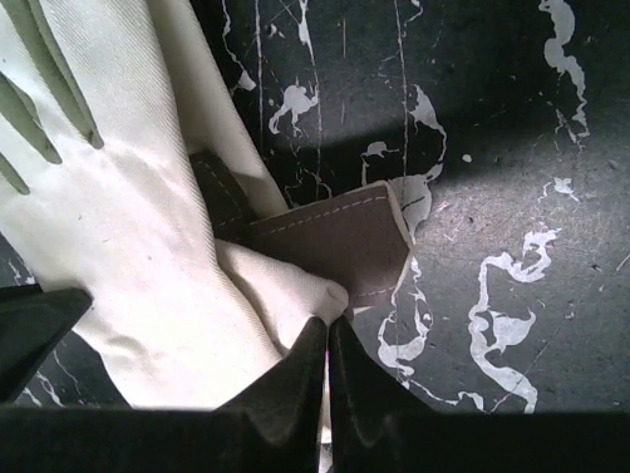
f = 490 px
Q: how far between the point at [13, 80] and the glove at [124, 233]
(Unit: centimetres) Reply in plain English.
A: The distance of the point at [13, 80] from the glove at [124, 233] is about 6.2 cm.
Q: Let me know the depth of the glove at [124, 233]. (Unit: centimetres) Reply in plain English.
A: From where the picture was taken, the glove at [124, 233] is about 19.4 cm away.
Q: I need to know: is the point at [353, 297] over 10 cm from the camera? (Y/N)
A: Y.
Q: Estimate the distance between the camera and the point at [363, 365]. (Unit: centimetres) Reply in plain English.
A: The point at [363, 365] is at a depth of 10.0 cm.
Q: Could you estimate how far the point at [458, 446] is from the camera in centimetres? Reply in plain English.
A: Looking through the camera, the point at [458, 446] is about 3.1 cm away.
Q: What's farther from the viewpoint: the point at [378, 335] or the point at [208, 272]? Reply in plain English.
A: Between the point at [208, 272] and the point at [378, 335], the one that lies farther from the camera is the point at [378, 335].
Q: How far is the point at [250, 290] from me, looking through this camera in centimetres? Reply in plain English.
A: The point at [250, 290] is at a depth of 17.0 cm.
